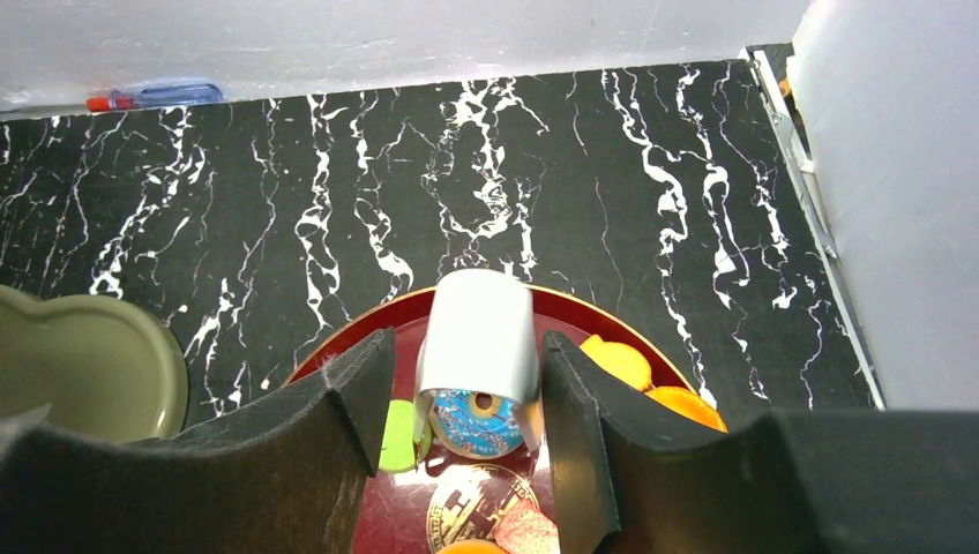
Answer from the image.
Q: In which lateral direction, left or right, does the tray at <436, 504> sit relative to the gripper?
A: left
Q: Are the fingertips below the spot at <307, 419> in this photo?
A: no
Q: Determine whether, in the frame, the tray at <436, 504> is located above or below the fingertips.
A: below
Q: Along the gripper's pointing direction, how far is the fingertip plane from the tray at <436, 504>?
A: 1.0 cm
